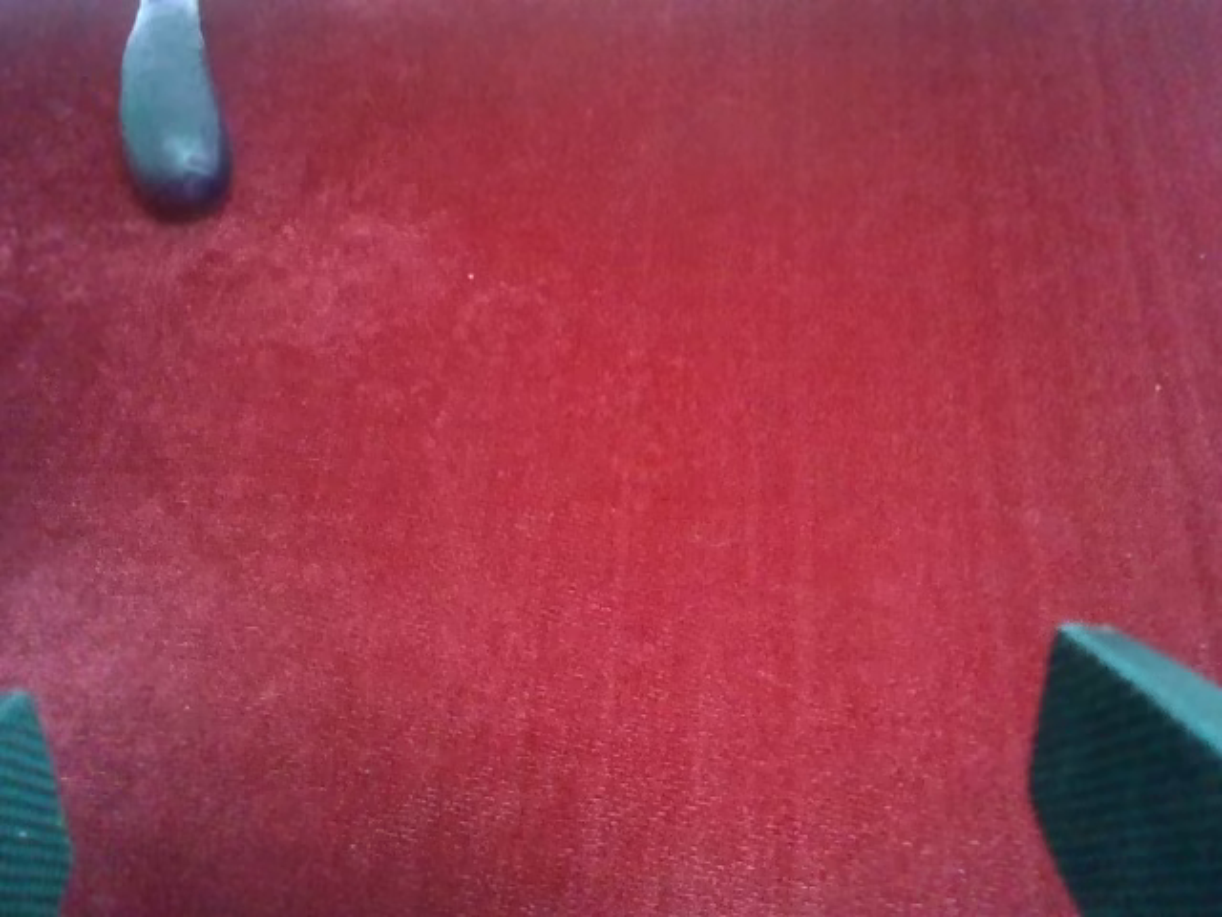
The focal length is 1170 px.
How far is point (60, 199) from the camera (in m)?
0.527
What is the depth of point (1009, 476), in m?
0.418
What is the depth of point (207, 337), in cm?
47.7
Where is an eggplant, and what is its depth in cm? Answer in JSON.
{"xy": [174, 115], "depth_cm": 50.1}
